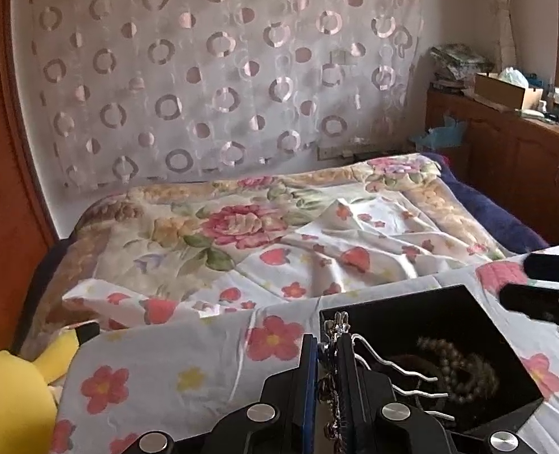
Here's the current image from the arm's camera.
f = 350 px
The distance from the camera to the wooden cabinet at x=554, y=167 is 1160 millimetres.
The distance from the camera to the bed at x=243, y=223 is 1061 millimetres.
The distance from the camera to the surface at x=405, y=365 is 245 millimetres.
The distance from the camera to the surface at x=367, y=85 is 1909 millimetres.
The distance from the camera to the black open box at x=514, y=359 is 187 millimetres.
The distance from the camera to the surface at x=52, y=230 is 1050 millimetres.
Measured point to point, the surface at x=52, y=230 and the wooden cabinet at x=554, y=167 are 2021 millimetres apart.
